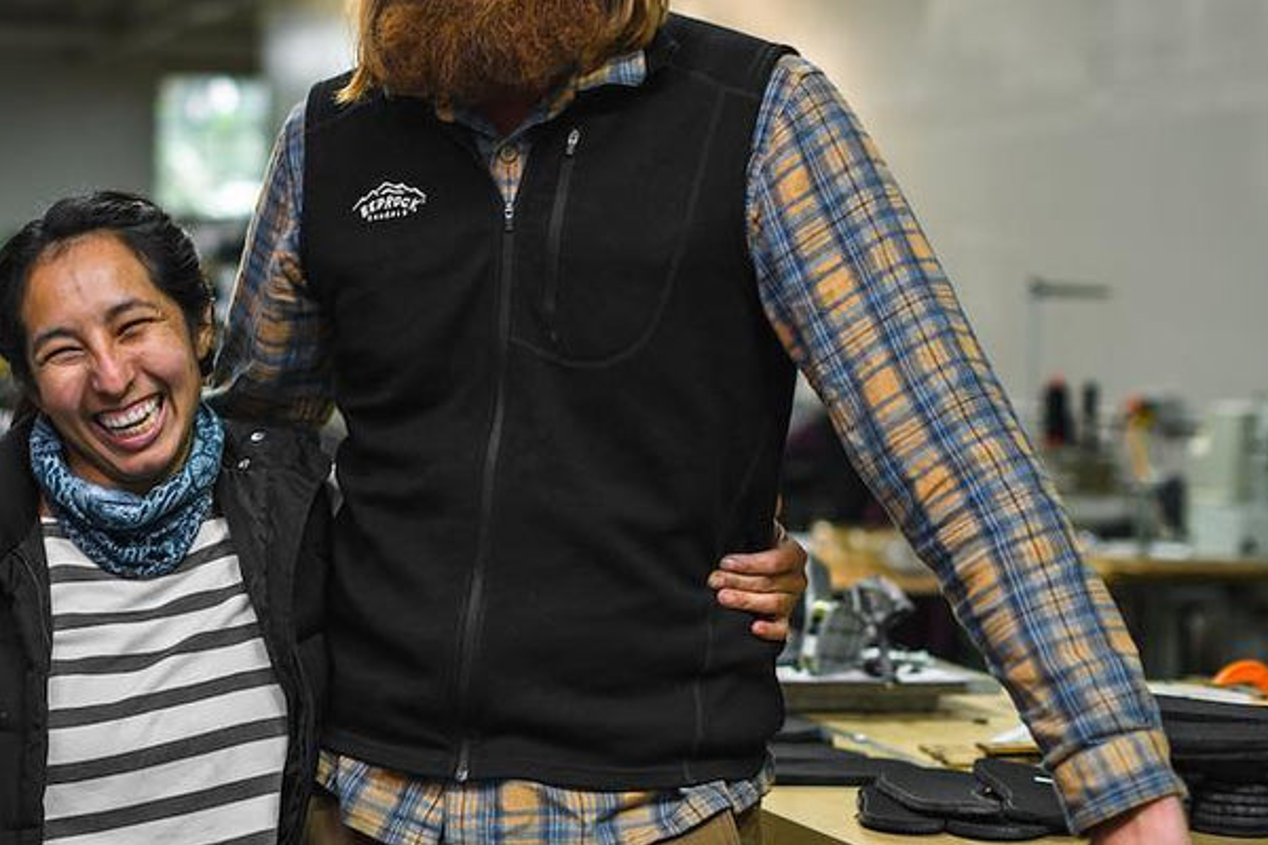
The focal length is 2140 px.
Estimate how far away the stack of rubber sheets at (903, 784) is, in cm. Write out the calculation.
Edge pixels: (772, 761), (1065, 818)
Actual size ≈ 26.7 cm
Size in pixels = sqrt((1065 - 772)^2 + (818 - 761)^2) = 298 px
Depth = focal length * actual size / size in pixels = 2140 * 26.7 / 298 = 191.7 cm
